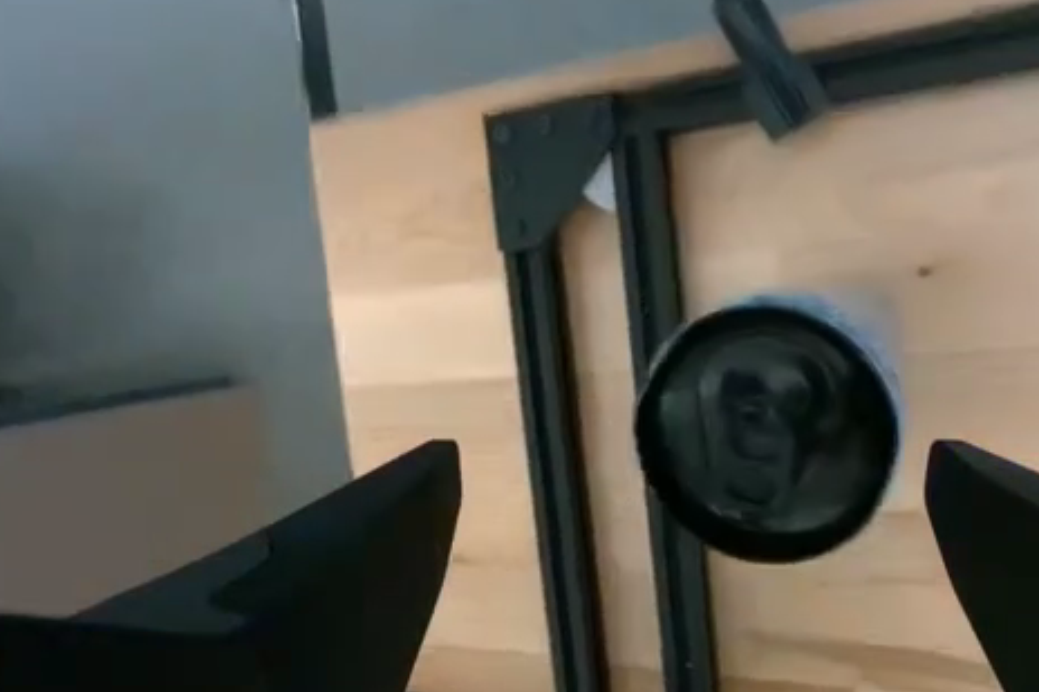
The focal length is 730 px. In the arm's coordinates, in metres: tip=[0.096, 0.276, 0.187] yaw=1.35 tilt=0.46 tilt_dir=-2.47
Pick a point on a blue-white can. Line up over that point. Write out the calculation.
Blue-white can: at (769, 426)
Going straight down, the gripper lands at: (749, 418)
Gap right in the picture ≈ 0.003 m
Gap up in the picture ≈ -0.001 m
Picture right, in the arm's axes = (cos(yaw), sin(yaw)) = (cos(1.35), sin(1.35)) = (0.219, 0.976)
Picture up, in the arm's axes = (-sin(yaw), cos(yaw)) = (-0.976, 0.219)
Move = gap right · picture right + gap up · picture up = 0.003 · (0.219, 0.976) + (-0.001) · (-0.976, 0.219) = (0.002, 0.003) m
New position = tip + move = (0.096, 0.276) + (0.002, 0.003) = (0.098, 0.279) m
Distance to move = √(0.002² + 0.003²) = 0.004 m
Lined up already (within 0.02 m)? 0.004 < 0.02, so yes
